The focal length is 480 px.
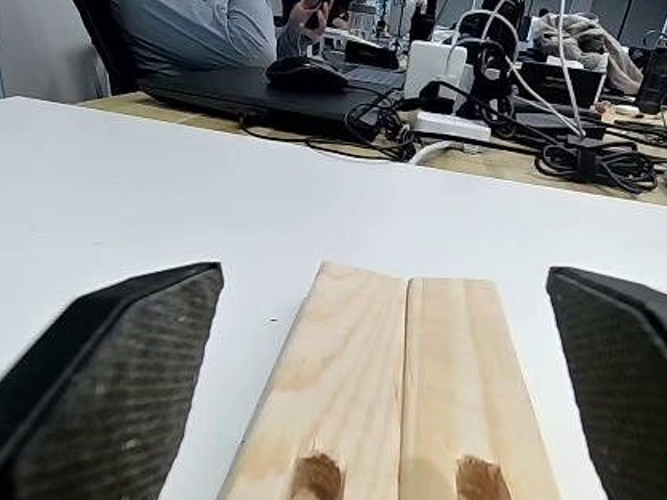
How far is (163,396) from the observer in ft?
0.256

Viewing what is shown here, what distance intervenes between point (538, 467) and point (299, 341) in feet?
0.258

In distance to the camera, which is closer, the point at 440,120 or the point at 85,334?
the point at 85,334

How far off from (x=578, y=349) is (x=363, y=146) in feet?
1.460

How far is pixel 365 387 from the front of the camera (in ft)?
0.448

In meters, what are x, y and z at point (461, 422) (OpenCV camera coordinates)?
(0.034, 0.046, 0.125)

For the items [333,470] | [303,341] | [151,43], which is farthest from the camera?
[151,43]

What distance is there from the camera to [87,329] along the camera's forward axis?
6.7 centimetres

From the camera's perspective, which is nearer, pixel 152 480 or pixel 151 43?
pixel 152 480

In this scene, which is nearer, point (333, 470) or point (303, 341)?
point (333, 470)

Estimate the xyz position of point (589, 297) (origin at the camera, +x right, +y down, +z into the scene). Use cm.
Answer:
(4.3, 0.8, 7.7)

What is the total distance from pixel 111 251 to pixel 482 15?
600 millimetres

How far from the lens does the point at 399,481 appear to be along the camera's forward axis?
0.108 metres

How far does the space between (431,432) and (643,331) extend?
0.072 metres

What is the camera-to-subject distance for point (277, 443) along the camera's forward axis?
4.56 inches

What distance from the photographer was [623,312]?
0.066 m

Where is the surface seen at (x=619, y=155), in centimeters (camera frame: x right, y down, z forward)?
(31.9, -10.6, 51.1)

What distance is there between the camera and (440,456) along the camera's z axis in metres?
0.114

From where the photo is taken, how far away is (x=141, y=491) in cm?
7.1

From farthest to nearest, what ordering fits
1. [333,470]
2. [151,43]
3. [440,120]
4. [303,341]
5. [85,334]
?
[151,43] → [440,120] → [303,341] → [333,470] → [85,334]

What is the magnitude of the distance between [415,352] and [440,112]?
53.5 cm

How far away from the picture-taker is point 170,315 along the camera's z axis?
0.267ft

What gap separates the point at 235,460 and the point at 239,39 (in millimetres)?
990
